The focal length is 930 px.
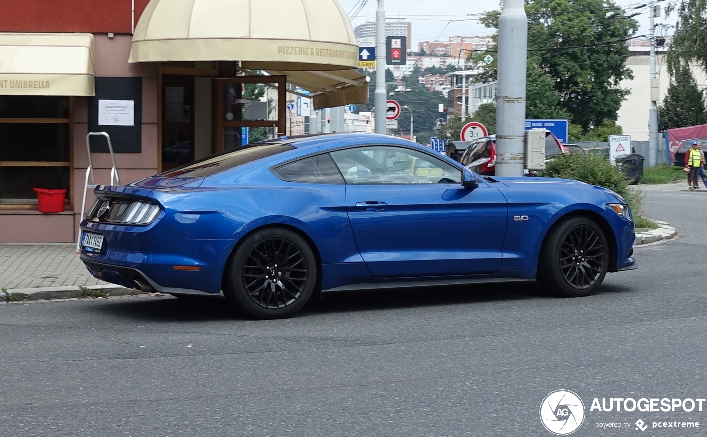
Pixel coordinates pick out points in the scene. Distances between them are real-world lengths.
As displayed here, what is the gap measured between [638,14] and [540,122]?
29518 millimetres

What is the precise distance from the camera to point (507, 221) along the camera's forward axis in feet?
25.4

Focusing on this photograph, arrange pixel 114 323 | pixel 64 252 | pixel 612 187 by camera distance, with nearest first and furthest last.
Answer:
pixel 114 323, pixel 64 252, pixel 612 187

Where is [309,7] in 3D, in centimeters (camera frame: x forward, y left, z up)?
(1235, 58, 280)

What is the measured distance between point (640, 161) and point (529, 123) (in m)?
7.11

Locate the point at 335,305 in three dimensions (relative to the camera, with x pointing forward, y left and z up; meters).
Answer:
(7.92, 0.16, -0.74)

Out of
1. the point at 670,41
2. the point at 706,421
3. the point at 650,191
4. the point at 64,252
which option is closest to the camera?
the point at 706,421

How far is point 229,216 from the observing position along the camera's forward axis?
680 cm

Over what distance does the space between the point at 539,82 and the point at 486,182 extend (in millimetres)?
56369

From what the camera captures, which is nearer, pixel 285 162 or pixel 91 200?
pixel 285 162

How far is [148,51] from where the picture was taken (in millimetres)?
11648

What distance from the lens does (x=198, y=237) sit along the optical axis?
6.75m

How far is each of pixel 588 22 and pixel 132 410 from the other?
68785 millimetres

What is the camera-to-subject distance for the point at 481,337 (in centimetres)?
642

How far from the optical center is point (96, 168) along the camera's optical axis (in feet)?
40.5

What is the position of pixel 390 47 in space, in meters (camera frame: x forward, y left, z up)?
(33.28, -1.34, 6.11)

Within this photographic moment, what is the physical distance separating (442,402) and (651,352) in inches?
71.2

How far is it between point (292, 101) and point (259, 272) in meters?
37.2

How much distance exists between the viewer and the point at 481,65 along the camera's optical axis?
73.4 metres

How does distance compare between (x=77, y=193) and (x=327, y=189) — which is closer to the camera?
(x=327, y=189)

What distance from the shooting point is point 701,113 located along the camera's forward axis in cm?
4669

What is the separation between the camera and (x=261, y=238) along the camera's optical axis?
271 inches

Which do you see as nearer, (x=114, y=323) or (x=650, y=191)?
(x=114, y=323)
